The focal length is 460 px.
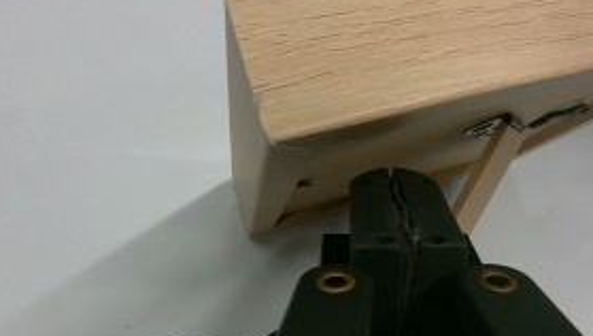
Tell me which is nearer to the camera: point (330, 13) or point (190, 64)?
point (330, 13)

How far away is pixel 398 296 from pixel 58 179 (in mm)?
169

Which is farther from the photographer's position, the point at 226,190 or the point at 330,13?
the point at 226,190

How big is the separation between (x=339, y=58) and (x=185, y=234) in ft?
0.41

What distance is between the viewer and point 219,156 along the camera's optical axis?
205 mm

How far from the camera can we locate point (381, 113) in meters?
0.07

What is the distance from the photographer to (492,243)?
0.585 feet

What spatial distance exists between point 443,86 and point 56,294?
155 millimetres

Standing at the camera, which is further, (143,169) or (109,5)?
(109,5)

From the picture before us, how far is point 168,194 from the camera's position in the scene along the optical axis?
19.3 cm

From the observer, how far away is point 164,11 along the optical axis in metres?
0.26

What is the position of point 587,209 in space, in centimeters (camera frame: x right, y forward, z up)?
(12.7, 18.7, -1.8)

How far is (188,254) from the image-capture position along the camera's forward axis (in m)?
0.18

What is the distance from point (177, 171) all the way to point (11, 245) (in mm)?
65

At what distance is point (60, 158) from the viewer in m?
0.20

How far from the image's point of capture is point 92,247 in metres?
0.18

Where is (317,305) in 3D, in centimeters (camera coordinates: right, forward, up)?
(0.3, 6.5, -1.9)

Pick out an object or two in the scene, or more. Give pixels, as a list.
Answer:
- thin prop stick (485, 171)
